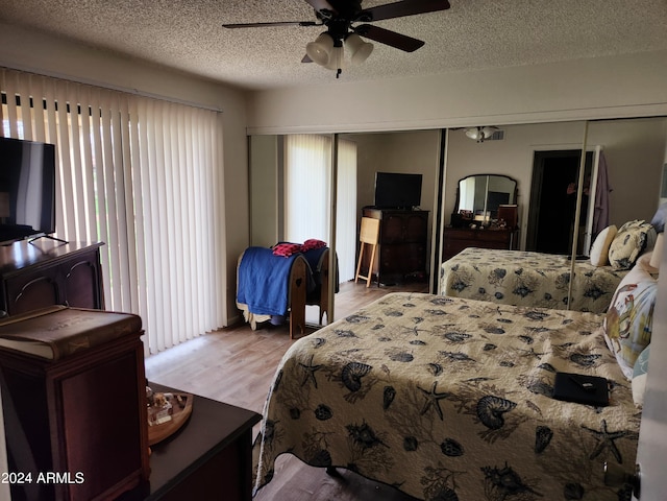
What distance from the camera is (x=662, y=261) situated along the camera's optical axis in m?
0.81

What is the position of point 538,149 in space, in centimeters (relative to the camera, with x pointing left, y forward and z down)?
(-159, 333, -78)

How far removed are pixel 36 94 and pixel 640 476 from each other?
132 inches

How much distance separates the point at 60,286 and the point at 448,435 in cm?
168

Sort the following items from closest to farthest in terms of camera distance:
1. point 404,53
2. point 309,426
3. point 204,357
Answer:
point 309,426, point 404,53, point 204,357

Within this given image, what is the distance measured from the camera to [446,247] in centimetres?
369

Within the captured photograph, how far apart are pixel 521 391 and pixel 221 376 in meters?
2.30

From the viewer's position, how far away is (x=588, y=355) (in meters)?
1.97

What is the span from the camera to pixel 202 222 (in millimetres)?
4016

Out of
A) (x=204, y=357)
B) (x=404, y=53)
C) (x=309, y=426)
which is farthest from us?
(x=204, y=357)

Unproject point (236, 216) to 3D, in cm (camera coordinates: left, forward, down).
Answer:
(100, 442, -35)

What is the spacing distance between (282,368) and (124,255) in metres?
1.95

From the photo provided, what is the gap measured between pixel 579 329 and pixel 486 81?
6.72 feet

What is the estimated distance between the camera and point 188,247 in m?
3.88

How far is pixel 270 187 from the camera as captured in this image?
4414 mm

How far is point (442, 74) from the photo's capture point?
351cm

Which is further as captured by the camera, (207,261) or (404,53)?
(207,261)

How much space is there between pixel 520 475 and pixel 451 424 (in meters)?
0.27

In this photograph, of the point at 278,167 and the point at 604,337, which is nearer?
the point at 604,337

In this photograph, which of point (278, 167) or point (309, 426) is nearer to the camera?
point (309, 426)

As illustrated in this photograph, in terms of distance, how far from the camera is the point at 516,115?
10.8 feet

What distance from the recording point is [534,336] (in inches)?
86.8

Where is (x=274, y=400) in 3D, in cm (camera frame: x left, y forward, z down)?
(27, 195, 68)
